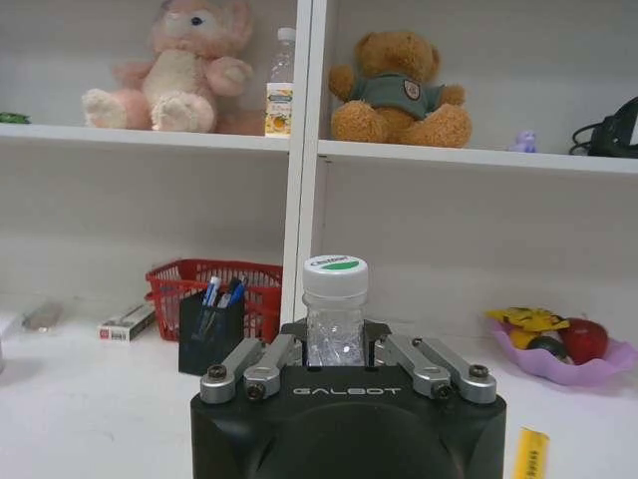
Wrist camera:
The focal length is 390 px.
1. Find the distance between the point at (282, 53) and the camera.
About 0.620 metres.
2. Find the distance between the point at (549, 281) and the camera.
About 0.770 metres.
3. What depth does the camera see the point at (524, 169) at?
About 0.547 metres.
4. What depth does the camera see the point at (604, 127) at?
About 0.595 metres.
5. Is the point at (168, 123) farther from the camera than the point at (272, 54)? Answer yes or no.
No.
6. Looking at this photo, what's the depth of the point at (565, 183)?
About 0.737 metres.
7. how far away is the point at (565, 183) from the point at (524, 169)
About 0.263 metres.
